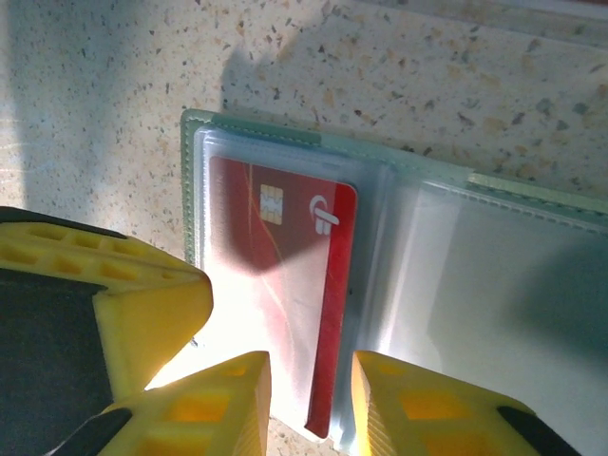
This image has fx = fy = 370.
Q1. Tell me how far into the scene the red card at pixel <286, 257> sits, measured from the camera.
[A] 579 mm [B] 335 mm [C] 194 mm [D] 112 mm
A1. [D] 112 mm

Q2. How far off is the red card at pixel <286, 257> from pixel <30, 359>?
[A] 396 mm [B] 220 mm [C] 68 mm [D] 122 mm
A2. [C] 68 mm

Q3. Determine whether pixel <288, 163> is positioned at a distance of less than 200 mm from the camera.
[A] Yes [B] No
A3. [A] Yes

